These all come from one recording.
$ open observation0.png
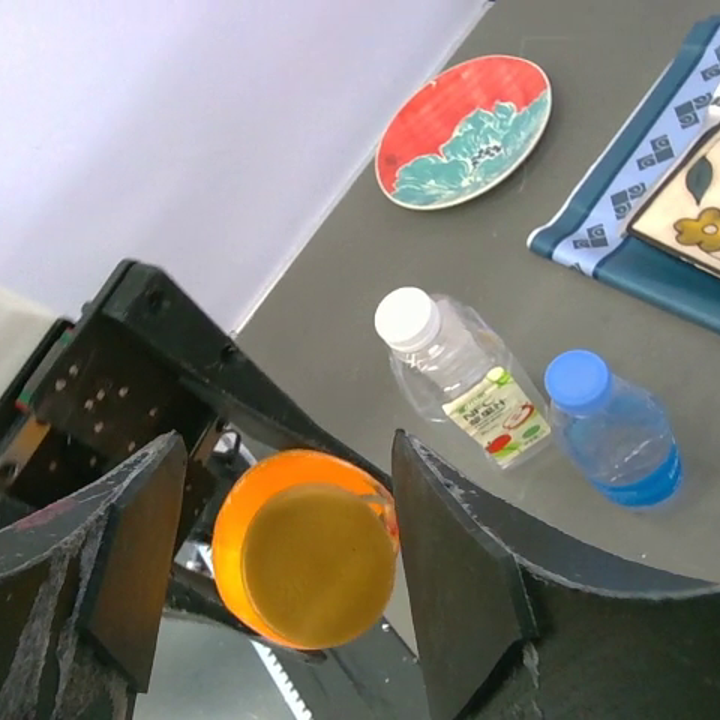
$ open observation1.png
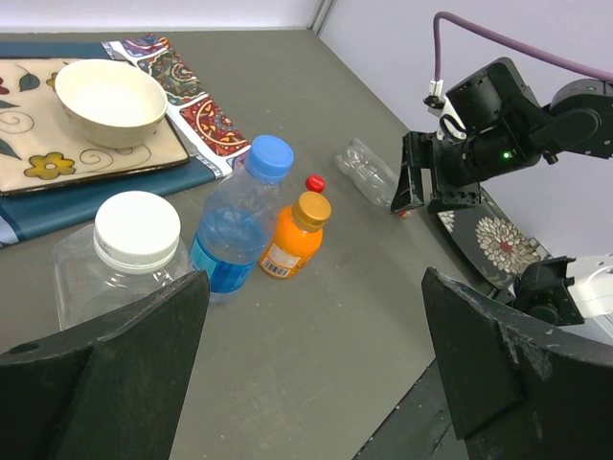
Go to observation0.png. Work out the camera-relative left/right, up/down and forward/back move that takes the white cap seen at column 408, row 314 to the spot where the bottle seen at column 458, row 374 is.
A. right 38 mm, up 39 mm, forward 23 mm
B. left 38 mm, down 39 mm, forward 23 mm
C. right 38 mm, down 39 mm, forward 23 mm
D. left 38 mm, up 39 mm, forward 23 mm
C.
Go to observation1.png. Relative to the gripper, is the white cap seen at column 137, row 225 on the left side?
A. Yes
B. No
A.
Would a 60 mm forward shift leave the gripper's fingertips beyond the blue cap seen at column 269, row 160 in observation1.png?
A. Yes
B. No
B.
